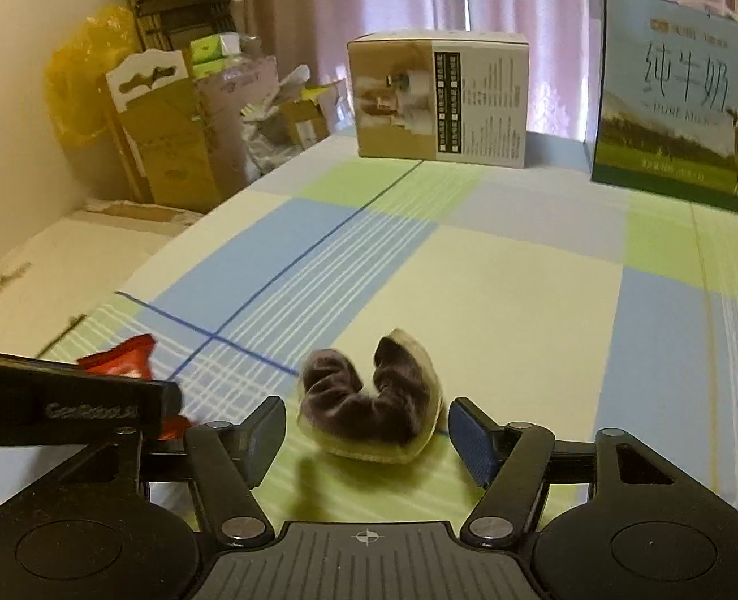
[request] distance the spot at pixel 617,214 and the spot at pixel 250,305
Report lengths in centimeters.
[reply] 30.8
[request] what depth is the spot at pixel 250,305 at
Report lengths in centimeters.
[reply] 26.6
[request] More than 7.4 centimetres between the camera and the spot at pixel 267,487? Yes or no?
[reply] Yes.
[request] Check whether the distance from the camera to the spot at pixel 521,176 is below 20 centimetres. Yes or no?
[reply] No.
